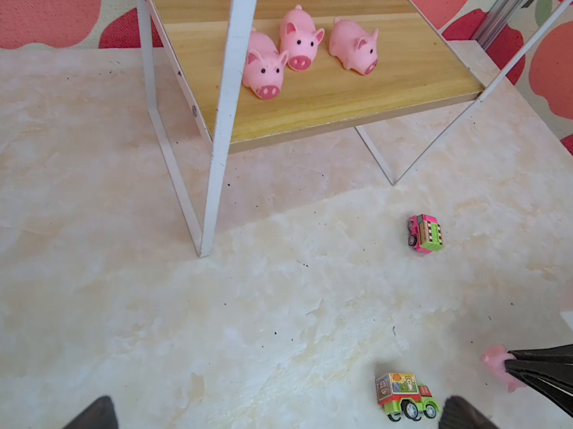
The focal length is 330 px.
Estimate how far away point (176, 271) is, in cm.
34.1
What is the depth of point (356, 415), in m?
0.318
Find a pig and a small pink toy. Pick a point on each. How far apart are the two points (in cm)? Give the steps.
Pig: pixel (262, 76), depth ≈ 23.6 cm
Small pink toy: pixel (302, 39), depth ≈ 26.0 cm
Offset in the image plane ≈ 4.7 cm
Depth offset = 26.0 − 23.6 = 2.4 cm
Straight-line distance = √(offset in the image plane² + depth offset²) = √(4.7² + 2.4²) = 5.3 cm
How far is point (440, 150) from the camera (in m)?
0.534
